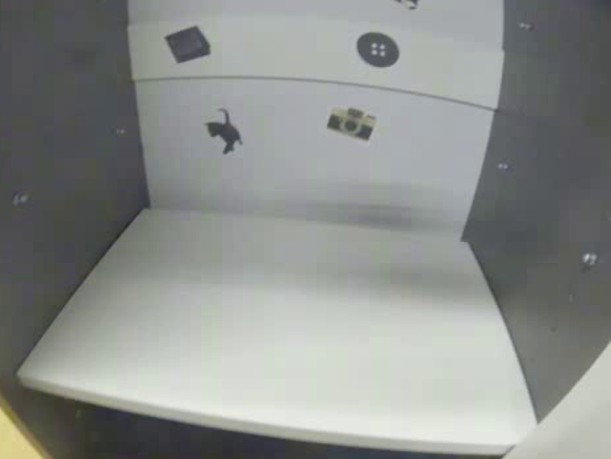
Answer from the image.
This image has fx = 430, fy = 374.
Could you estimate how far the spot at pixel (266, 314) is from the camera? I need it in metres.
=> 0.318m.
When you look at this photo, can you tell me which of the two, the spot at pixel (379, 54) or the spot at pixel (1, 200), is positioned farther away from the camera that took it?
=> The spot at pixel (379, 54).
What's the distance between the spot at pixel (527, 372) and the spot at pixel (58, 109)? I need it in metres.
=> 0.419m.
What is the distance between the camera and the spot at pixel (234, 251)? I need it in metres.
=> 0.398m.
